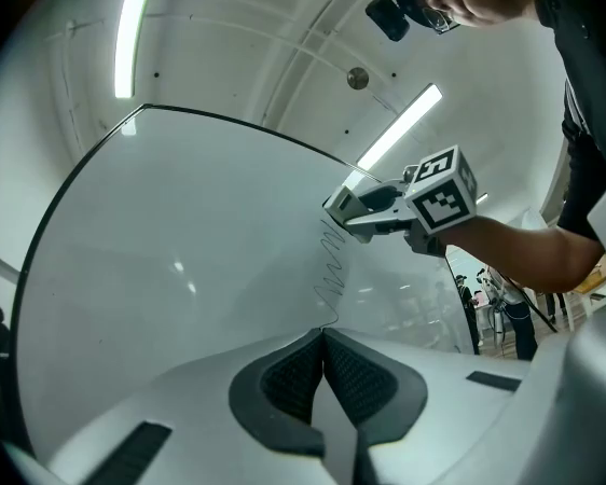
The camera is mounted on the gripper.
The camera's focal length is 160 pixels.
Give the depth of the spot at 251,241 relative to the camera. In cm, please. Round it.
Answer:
Its depth is about 23 cm.
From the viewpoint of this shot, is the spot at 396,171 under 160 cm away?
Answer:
No.
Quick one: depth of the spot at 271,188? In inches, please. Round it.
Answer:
I'd say 12 in.
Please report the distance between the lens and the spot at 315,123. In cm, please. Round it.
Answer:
I'd estimate 197 cm.
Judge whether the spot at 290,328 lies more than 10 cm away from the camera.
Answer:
Yes.
